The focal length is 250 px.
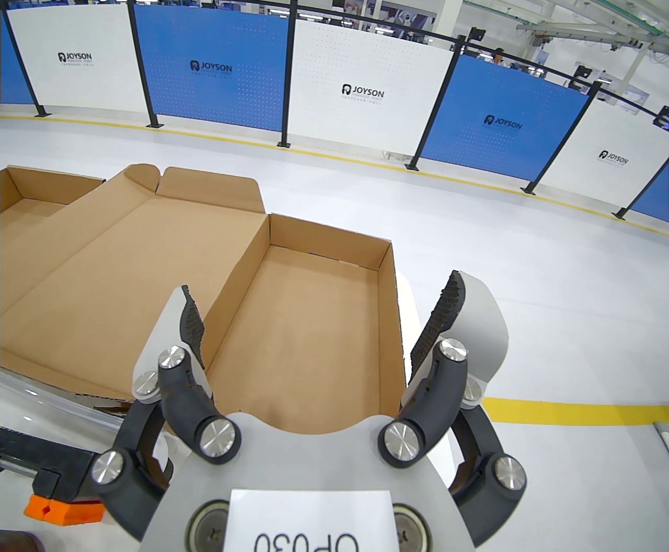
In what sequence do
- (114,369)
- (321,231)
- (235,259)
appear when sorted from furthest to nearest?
(321,231), (235,259), (114,369)

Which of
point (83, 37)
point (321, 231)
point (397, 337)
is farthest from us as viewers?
point (83, 37)

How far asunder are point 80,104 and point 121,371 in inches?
132.72

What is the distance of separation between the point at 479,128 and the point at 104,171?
2813 millimetres

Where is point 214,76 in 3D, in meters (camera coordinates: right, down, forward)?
(-0.869, -1.566, 1.961)

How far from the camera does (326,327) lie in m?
0.346

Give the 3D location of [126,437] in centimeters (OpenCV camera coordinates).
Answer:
(-5.7, 4.9, 7.1)

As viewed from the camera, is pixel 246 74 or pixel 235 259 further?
pixel 246 74

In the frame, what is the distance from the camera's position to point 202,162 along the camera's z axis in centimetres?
186.8

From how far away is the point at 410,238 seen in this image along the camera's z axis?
5.044 ft

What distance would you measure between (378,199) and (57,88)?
3126mm

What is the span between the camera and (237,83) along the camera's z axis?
1980 mm

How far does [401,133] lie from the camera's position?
80.37 inches

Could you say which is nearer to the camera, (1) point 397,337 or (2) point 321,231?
(1) point 397,337

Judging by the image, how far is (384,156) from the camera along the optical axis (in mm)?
2214

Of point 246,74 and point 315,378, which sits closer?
point 315,378

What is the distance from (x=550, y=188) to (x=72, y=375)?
11.468ft

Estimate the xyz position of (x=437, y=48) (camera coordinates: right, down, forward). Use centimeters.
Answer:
(80.0, -153.8, 162.8)

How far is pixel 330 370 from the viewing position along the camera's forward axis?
30.4 centimetres

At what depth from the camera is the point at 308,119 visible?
6.795 feet

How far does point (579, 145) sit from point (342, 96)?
2.174m

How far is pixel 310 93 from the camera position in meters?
1.936

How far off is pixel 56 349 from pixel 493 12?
4254 mm
